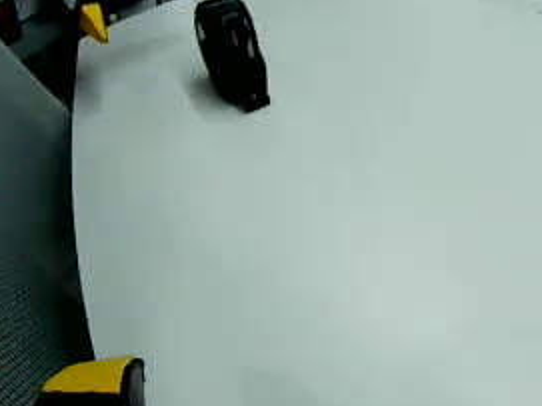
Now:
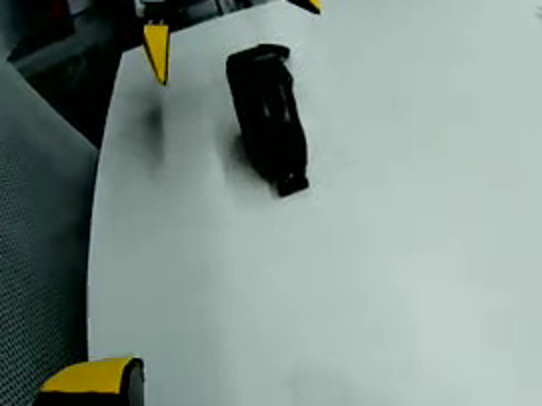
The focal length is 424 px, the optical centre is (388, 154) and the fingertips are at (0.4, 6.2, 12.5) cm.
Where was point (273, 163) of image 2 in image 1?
[237, 88]
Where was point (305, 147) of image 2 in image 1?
[264, 73]
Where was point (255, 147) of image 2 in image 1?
[220, 76]
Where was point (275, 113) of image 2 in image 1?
[241, 42]
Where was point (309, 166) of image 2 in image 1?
[269, 90]
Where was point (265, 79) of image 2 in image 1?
[231, 14]
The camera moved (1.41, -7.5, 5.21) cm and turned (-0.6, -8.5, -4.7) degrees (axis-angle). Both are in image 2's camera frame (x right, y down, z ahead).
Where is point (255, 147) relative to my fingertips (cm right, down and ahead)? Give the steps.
Same point in image 1: (220, 76)
Lens distortion: too large to triangulate
Estimated depth ~ 30.6 cm
Right of the camera ~ -10.0 cm
Down from the camera ~ -0.6 cm
From the fingertips = (right, down, depth) - fingertips = (-10.0, -0.6, 30.6) - (0.4, 6.2, 12.5) = (-10.4, -6.8, 18.1) cm
Would closing now pinch that exact spot? no
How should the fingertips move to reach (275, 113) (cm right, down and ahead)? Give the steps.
Same point in image 1: (241, 42)
Lens distortion: too large to triangulate
Estimated depth ~ 29.6 cm
Right of the camera ~ -8.2 cm
Down from the camera ~ -3.0 cm
From the fingertips = (right, down, depth) - fingertips = (-8.2, -3.0, 29.6) - (0.4, 6.2, 12.5) = (-8.6, -9.2, 17.1) cm
Would closing now pinch that exact spot? no
